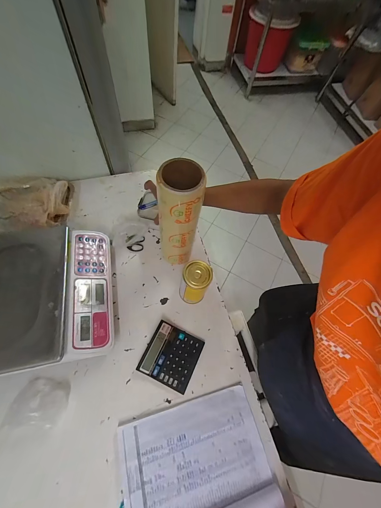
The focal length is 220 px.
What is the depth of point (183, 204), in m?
0.484
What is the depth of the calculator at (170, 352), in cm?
54.1
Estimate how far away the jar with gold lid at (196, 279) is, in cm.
56.7
